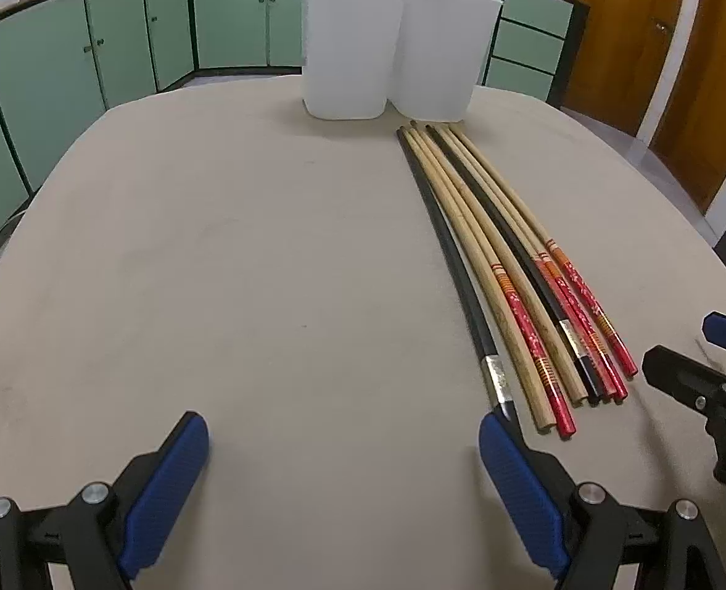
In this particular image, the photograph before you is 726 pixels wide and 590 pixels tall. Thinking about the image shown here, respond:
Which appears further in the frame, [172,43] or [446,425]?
[172,43]

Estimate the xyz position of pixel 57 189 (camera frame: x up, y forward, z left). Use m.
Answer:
(0.083, 0.205, 0.225)

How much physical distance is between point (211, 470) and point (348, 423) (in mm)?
49

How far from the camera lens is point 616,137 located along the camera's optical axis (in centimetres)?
203.9

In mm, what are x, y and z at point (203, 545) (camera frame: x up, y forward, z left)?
(-76, 89, 48)

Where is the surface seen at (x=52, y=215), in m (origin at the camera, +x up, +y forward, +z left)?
(0.057, 0.185, 0.204)

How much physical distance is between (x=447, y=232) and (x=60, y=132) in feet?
5.084

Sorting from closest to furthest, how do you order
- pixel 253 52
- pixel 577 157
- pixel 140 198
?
pixel 140 198 < pixel 577 157 < pixel 253 52

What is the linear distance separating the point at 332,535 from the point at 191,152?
0.810ft

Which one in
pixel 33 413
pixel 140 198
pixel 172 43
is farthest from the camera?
pixel 172 43

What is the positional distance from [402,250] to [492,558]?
0.451ft

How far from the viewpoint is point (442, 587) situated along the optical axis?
8.8 centimetres

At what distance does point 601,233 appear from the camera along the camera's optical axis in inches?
8.59

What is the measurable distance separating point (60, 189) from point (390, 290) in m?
0.248

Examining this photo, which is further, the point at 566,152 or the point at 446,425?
the point at 566,152

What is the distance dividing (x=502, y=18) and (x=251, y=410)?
2.132 metres

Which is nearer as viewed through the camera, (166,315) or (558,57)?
(166,315)

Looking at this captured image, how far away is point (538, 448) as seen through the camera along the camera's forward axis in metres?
0.121

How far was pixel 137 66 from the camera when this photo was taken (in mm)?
1319

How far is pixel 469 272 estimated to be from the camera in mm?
177

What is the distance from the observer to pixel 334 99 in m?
0.263

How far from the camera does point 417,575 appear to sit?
3.56 inches

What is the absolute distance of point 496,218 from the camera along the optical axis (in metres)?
0.204
